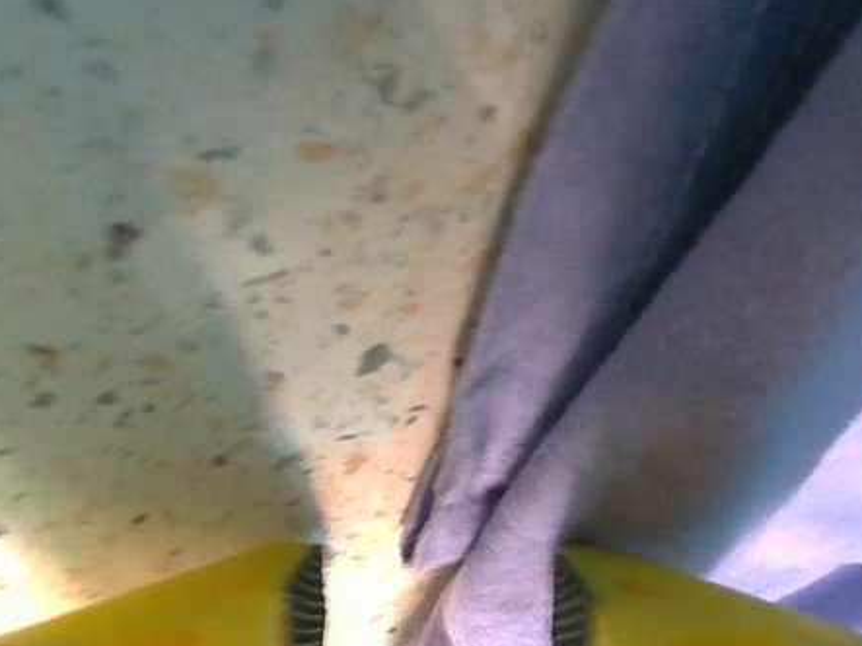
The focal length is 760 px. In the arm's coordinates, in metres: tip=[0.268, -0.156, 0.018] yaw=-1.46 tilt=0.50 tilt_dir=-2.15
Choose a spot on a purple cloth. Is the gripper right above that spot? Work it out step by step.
Purple cloth: at (483, 615)
Spot straight below the gripper: (415, 537)
Error right in the image ≈ 0.006 m
Error up in the image ≈ -0.015 m
Image right, in the arm's axes = (cos(yaw), sin(yaw)) = (cos(-1.46), sin(-1.46)) = (0.111, -0.994)
Image up, in the arm's axes = (-sin(yaw), cos(yaw)) = (0.994, 0.111)
Move = error right × image right + error up × image up = 0.006 × (0.111, -0.994) + (-0.015) × (0.994, 0.111) = (-0.014, -0.008) m
New position = tip + move = (0.268, -0.156) + (-0.014, -0.008) = (0.254, -0.164) m
Distance to move = √((-0.014)² + (-0.008)²) = 0.016 m
Lined up (within 0.02 m)? 0.016 < 0.02, so yes
